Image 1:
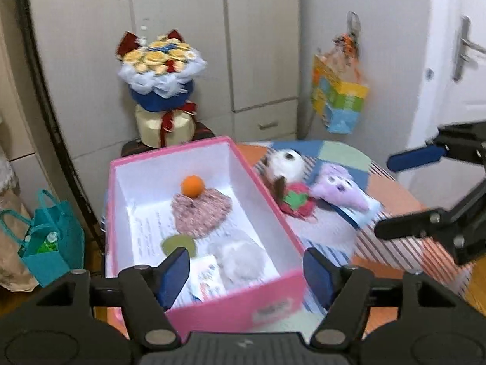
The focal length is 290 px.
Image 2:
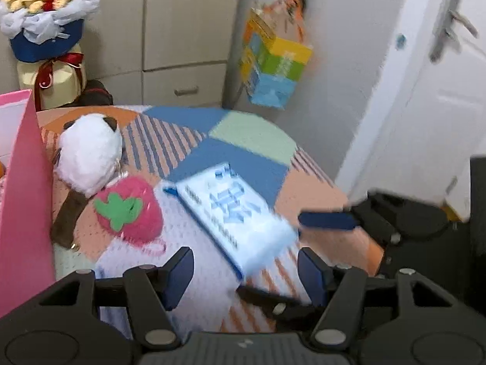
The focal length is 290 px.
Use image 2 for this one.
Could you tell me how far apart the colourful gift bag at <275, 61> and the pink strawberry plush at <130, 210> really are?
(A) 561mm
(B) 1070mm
A
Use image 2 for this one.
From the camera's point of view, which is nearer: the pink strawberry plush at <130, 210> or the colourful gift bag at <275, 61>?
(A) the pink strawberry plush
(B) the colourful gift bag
A
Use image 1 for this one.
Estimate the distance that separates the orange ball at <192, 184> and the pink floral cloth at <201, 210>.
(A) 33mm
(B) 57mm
B
